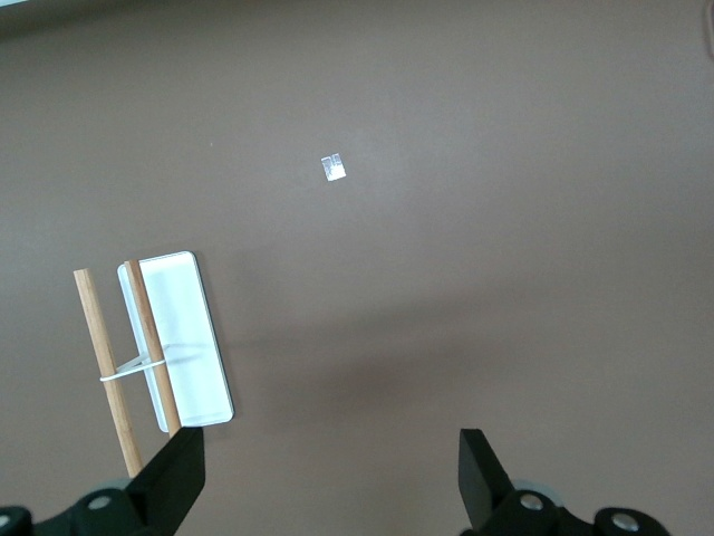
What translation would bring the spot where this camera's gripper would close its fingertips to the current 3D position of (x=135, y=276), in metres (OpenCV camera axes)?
(-0.238, -0.058, 0.311)

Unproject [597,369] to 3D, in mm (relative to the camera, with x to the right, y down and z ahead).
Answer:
(319, 129, 578)

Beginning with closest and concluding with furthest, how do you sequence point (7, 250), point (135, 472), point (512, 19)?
point (135, 472)
point (512, 19)
point (7, 250)

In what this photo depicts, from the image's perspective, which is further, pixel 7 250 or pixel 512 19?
pixel 7 250

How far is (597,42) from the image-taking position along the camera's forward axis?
1.742 ft

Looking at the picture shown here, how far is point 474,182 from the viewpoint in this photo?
0.555 metres

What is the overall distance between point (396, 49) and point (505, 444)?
54.3cm

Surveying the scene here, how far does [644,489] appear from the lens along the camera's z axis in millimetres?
595

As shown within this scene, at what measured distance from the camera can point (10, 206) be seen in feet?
1.895

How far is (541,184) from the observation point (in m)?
0.553

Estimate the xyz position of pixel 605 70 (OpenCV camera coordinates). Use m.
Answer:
(0.305, -0.252, 0.534)

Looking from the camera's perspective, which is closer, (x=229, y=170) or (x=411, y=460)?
(x=229, y=170)

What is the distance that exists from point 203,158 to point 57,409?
1.356 feet

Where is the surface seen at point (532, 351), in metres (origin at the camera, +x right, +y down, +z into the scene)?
(0.231, 0.105, 0.578)

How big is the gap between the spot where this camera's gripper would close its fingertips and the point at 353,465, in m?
0.486

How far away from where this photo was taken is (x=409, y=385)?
58.9cm

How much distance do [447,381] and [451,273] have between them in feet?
0.485

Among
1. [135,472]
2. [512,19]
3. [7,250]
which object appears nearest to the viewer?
[135,472]

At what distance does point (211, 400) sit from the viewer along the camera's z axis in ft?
1.951

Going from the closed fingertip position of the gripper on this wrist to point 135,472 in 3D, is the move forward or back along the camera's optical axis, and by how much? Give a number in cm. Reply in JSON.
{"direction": "forward", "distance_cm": 30.8}

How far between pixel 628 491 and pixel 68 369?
2.626 feet

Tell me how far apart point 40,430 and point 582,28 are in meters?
0.906

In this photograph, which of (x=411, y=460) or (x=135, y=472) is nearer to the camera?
(x=135, y=472)

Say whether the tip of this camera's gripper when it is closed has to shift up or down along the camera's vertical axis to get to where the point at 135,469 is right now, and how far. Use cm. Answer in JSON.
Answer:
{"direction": "down", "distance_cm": 15.5}

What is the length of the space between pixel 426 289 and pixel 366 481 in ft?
0.936

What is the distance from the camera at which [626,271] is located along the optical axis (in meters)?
0.562

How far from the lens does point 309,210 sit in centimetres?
56.6
